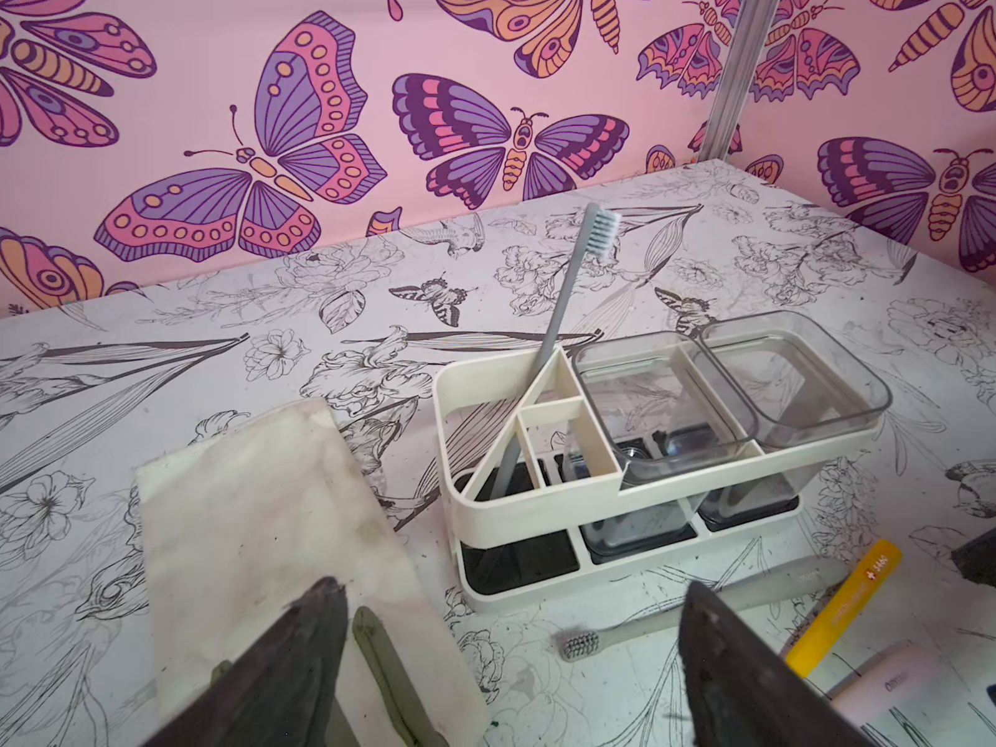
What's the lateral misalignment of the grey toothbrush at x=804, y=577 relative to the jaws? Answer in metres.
My estimate is 0.173 m to the right.
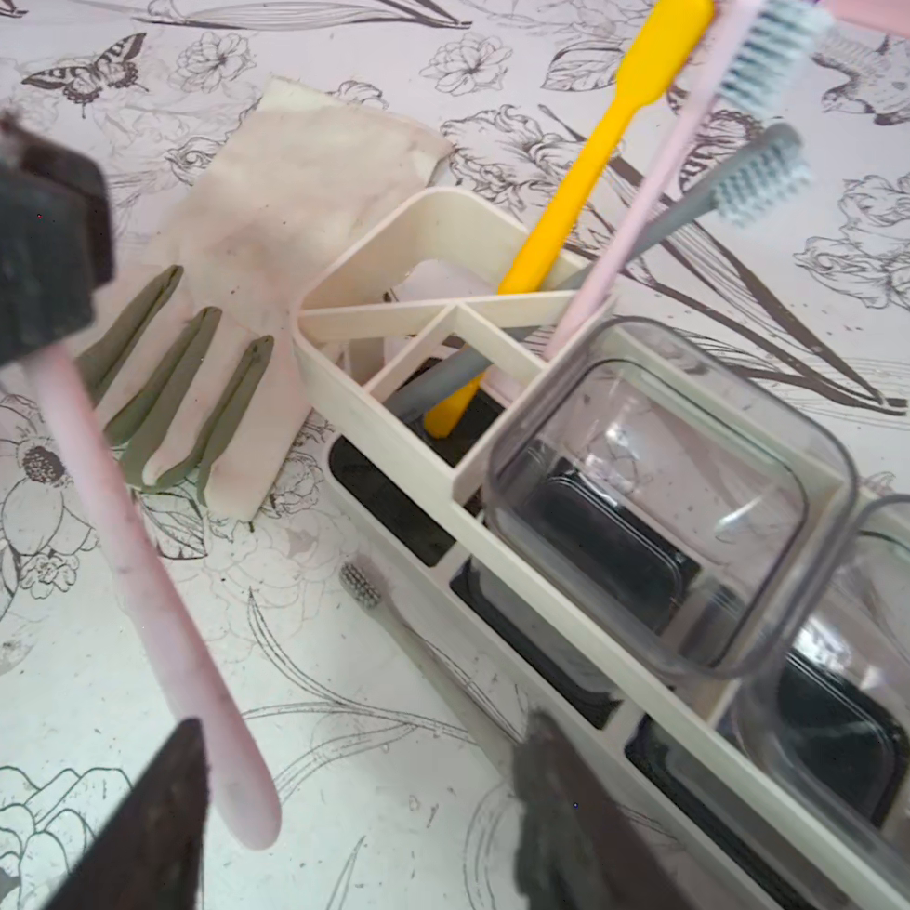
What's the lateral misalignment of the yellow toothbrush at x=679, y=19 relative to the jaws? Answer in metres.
My estimate is 0.070 m to the right.
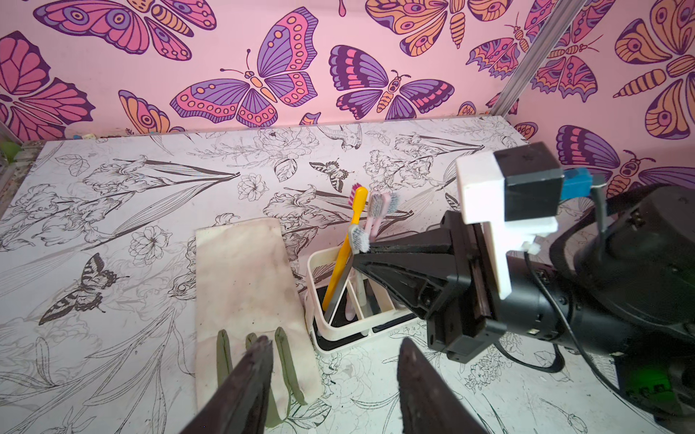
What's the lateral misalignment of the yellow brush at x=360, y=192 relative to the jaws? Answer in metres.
My estimate is 0.022 m to the right.
